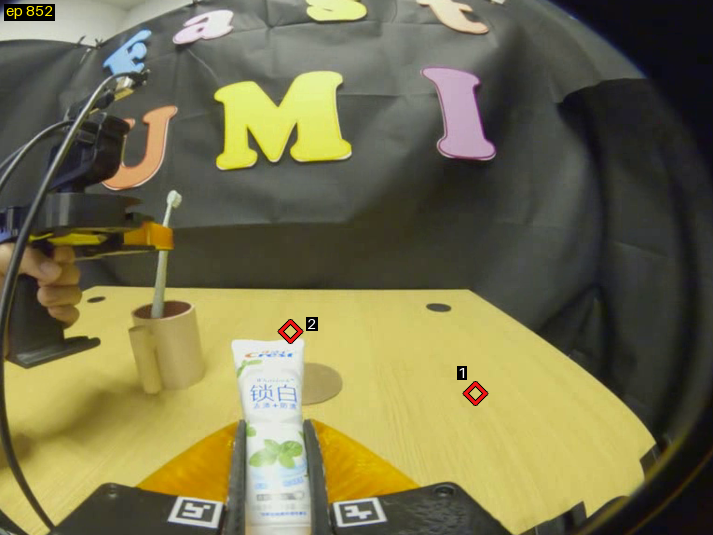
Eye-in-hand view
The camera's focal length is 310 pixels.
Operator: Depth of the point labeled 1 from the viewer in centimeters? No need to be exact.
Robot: It's roughly 28 centimeters from the lens.
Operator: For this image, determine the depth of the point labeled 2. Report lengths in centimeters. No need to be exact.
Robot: Depth: 44 centimeters.
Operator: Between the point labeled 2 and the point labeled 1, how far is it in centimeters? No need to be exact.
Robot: approx 29 centimeters
